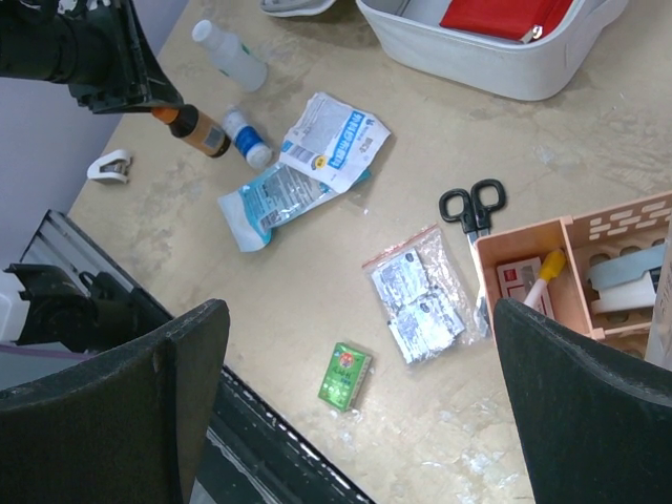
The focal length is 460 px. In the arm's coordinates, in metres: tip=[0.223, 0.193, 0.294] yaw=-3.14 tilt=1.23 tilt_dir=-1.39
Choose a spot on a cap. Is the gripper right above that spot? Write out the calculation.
Cap: at (259, 154)
Where the gripper would land: (506, 362)
Gap right in the picture ≈ -0.258 m
Gap up in the picture ≈ 0.246 m
Picture right, in the arm's axes = (cos(yaw), sin(yaw)) = (cos(-3.14), sin(-3.14)) = (-1.000, -0.002)
Picture up, in the arm's axes = (-sin(yaw), cos(yaw)) = (0.002, -1.000)
Move = gap right · picture right + gap up · picture up = -0.258 · (-1.000, -0.002) + 0.246 · (0.002, -1.000) = (0.258, -0.245) m
Goal = tip + move = (0.223, 0.193) + (0.258, -0.245) = (0.481, -0.052) m
Distance to move = √(0.258² + (-0.245)²) = 0.356 m
Lined up (within 0.02 m)? 0.356 ≥ 0.02, so no
